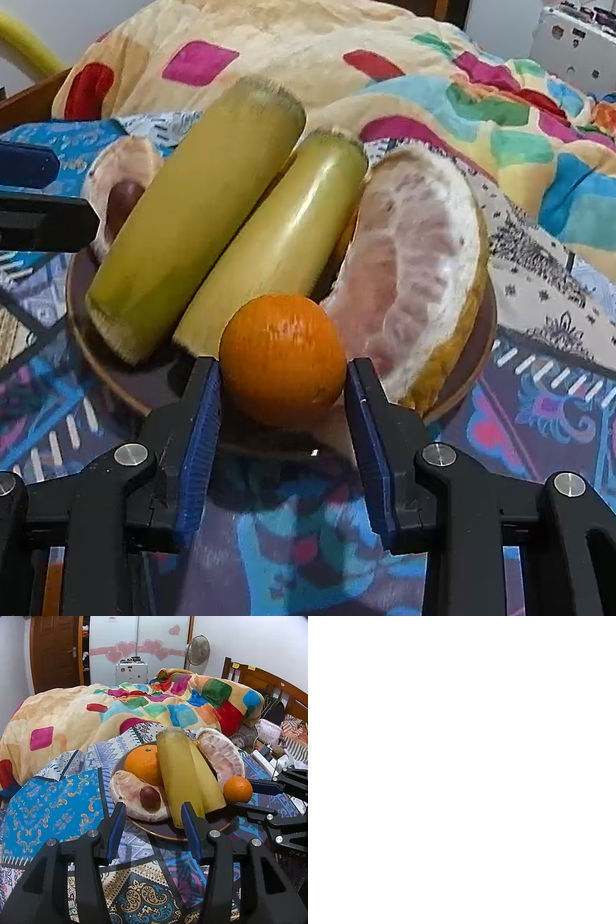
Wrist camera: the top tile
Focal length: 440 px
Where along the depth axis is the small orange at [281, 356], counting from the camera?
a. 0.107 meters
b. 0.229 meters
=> a
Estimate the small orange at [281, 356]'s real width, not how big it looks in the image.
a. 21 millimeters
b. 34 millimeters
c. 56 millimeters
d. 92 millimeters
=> b
